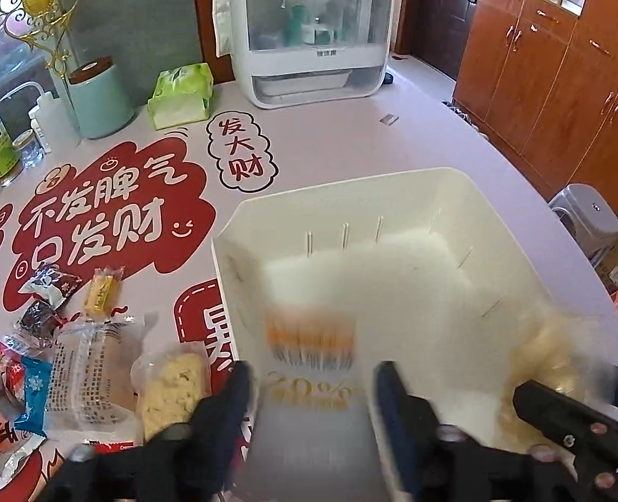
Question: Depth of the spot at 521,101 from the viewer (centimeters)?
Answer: roughly 145.5cm

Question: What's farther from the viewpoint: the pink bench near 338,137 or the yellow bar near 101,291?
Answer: the pink bench

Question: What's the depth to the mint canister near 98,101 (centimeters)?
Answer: roughly 44.5cm

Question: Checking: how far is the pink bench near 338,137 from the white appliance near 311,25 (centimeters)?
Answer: roughly 19.4cm

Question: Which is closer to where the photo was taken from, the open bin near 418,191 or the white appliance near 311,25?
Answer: the open bin

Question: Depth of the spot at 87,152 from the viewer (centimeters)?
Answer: roughly 47.3cm

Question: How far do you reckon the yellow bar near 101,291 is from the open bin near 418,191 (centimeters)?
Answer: roughly 33.3cm

